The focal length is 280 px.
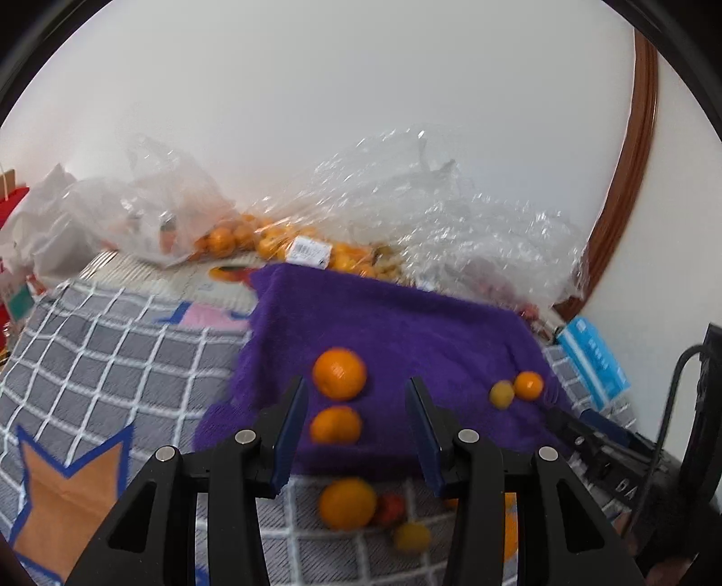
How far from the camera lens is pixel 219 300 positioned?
0.27 meters

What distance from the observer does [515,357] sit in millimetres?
314

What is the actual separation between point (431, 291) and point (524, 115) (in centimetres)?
38.0

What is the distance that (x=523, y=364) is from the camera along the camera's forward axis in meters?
0.30

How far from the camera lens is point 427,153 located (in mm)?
289

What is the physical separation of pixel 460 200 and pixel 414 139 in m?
0.11

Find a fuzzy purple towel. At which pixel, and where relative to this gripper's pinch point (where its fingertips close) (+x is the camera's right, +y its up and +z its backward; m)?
[397,324], offset (0.046, 0.022, -0.181)

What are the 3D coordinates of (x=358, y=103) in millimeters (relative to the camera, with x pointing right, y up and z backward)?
(4, 302, -316)

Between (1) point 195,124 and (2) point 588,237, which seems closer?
(1) point 195,124

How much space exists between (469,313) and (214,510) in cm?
35.1

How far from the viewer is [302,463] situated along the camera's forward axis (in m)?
0.15

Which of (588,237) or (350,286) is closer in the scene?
(350,286)

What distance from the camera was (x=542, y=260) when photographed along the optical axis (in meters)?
0.31

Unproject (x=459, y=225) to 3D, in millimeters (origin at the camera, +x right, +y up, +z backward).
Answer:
(137, 118, -341)

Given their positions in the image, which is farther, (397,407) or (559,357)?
(559,357)

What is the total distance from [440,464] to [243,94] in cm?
45.8

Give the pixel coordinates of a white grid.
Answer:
(112, 359)

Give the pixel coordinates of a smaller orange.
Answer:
(335, 424)

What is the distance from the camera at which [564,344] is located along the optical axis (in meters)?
0.36

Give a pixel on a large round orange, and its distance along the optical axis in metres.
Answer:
(339,373), 0.196 metres

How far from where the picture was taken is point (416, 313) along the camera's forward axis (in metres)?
0.33
